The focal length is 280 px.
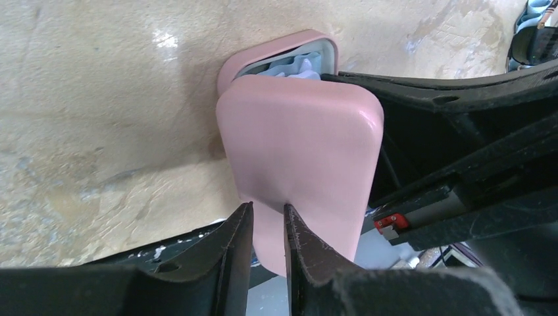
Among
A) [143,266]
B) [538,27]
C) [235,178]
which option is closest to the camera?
[235,178]

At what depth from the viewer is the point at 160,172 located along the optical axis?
0.495 ft

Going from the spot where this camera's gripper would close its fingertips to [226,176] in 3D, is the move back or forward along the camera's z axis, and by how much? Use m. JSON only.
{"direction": "forward", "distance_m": 0.035}

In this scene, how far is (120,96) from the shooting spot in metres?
0.12

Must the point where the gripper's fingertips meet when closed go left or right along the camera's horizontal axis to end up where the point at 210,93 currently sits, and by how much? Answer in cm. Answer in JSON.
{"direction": "left", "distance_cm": 2.8}

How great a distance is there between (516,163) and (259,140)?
3.63 inches

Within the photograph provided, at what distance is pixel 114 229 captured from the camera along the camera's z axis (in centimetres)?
15.6

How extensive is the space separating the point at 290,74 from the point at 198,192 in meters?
0.09

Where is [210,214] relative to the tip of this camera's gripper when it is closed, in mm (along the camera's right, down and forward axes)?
(-43, 14, 49)

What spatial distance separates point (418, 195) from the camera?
12.0 centimetres

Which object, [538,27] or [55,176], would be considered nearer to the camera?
[55,176]

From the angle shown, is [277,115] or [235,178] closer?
[277,115]

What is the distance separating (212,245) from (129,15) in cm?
8.7

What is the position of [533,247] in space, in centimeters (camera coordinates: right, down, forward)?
(9.0, 3.1, 10.0)

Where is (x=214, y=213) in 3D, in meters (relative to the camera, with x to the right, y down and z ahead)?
(-0.048, 0.037, 0.199)

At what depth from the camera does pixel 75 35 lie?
0.10 metres

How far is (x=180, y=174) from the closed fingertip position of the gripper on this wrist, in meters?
0.05

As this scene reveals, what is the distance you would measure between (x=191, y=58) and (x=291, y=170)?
66 millimetres

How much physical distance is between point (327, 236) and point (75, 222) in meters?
0.13

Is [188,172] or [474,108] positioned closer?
[474,108]

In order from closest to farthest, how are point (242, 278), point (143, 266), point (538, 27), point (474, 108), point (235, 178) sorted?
1. point (474, 108)
2. point (242, 278)
3. point (235, 178)
4. point (143, 266)
5. point (538, 27)

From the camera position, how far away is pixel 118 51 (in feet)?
0.35

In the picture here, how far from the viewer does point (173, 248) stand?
19.0 centimetres

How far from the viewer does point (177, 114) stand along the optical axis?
0.14m

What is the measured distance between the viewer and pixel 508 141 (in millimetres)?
93

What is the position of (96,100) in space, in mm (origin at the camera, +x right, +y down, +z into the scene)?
(-75, -24, 112)

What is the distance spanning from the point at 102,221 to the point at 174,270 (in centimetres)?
11.1
